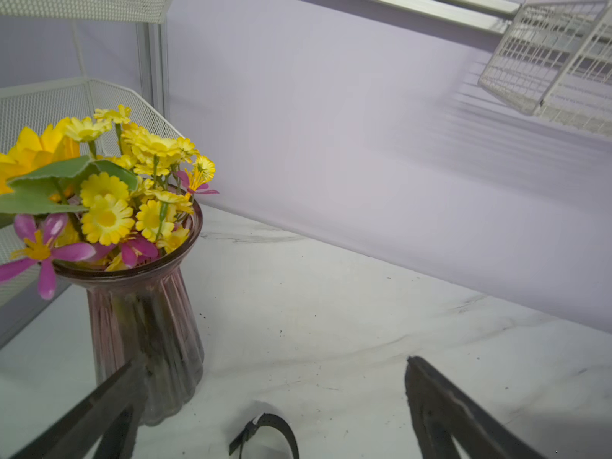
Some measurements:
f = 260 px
1. I need to know: is pixel (436, 416) nearer the camera than pixel (210, 45) is?
Yes.
2. So how far is pixel (524, 393) from pixel (331, 82)? Reply in plain English.
Looks like 20.6in.
3. Estimate the camera's range to pixel (77, 259). Reply in plain English.
Pixel (77, 259) sits about 4.1in away.
4. Is the gap between the camera and pixel (284, 266) smaller than 12in?
No.
5. More than 30in between the camera and pixel (331, 82)?
No.
6. Estimate, in the real 3D scene, the distance from pixel (77, 259) to pixel (318, 315). Reply in plain English.
About 13.7in, straight-line.
